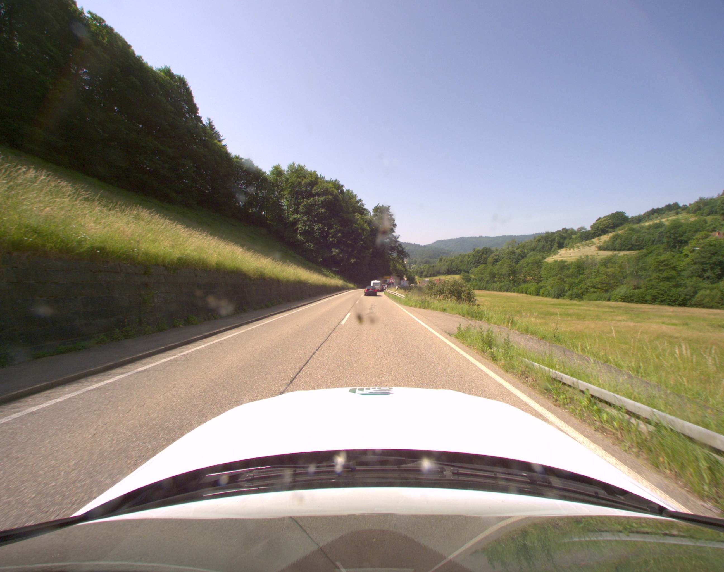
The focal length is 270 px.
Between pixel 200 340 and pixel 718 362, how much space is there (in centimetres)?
4160

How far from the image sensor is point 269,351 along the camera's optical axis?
6.24 m

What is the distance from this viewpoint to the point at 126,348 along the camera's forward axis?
6033mm

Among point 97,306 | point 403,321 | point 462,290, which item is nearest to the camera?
point 97,306

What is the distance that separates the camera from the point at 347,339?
743 cm

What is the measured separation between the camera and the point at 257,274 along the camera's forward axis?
1622 cm

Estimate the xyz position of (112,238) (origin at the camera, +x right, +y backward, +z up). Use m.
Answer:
(-7.12, -7.59, 1.27)

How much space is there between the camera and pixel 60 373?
4.44 metres

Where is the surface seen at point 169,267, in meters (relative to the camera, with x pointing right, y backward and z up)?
(-6.66, -9.15, 0.58)

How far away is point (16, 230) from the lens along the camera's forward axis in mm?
5328

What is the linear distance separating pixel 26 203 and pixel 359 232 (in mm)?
64975

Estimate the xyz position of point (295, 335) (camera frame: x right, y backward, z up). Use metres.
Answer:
(-2.14, -8.10, -1.51)

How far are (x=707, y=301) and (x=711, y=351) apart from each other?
231ft

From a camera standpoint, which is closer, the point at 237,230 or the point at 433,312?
the point at 433,312

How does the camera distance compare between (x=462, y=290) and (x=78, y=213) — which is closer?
(x=78, y=213)

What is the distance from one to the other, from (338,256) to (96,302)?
63387 mm

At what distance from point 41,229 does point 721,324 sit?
74.1 m

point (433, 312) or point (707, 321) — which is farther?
point (707, 321)

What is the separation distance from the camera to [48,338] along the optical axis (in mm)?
5397

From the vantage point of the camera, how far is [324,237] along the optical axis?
259 ft

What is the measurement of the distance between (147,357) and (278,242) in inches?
2784

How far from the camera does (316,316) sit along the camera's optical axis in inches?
504

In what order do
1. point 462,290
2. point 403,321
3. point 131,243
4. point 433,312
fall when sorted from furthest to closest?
point 462,290, point 433,312, point 403,321, point 131,243
